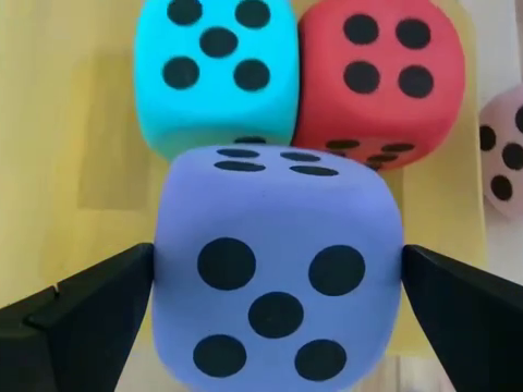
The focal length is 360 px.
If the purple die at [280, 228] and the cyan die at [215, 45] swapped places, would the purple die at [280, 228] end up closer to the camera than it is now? no
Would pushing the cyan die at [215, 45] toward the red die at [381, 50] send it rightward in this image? yes
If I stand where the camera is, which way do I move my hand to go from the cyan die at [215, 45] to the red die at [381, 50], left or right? right
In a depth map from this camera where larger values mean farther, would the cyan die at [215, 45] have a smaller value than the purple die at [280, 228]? no
